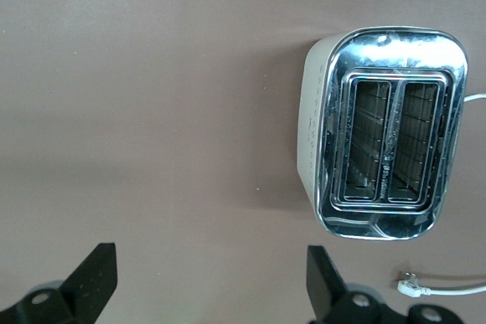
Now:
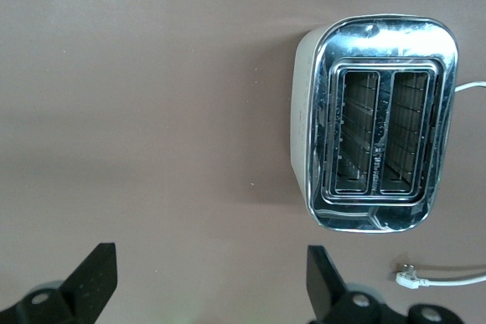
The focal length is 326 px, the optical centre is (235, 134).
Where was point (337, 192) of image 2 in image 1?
[345, 198]
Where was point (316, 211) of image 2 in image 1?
[324, 218]
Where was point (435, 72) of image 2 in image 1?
[445, 83]
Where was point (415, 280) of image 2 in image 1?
[416, 289]
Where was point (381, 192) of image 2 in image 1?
[389, 200]
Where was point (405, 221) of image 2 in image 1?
[412, 229]
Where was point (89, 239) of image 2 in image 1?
[90, 239]
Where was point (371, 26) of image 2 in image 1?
[384, 37]
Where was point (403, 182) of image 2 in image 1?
[410, 190]
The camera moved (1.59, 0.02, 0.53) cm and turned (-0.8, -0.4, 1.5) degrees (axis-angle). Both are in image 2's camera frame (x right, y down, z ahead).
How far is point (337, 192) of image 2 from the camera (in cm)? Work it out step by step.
Same point in image 1: (345, 198)
Lens distortion: small
Corrected for the turn = (345, 198) rotated by (0.8, 0.4, -1.5) degrees = (349, 191)
Parallax in x = 349 - 337 = 12 px
Pixels from centre = 349 - 235 = 114 px
Depth = (focal length * move right - pixels from centre * move ahead) / parallax = (326 * 1.59 - 114 * 0.53) / 12 = (518.34 - 60.42) / 12 = 457.92 / 12 = 38.2 cm
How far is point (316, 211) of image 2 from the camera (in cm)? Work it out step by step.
Same point in image 1: (324, 218)
Lens distortion: small
Corrected for the turn = (324, 218) rotated by (0.8, 0.4, -1.5) degrees = (328, 211)
Parallax in x = 328 - 316 = 12 px
Pixels from centre = 328 - 235 = 93 px
Depth = (focal length * move right - pixels from centre * move ahead) / parallax = (326 * 1.59 - 93 * 0.53) / 12 = (518.34 - 49.29) / 12 = 469.05 / 12 = 39.1 cm
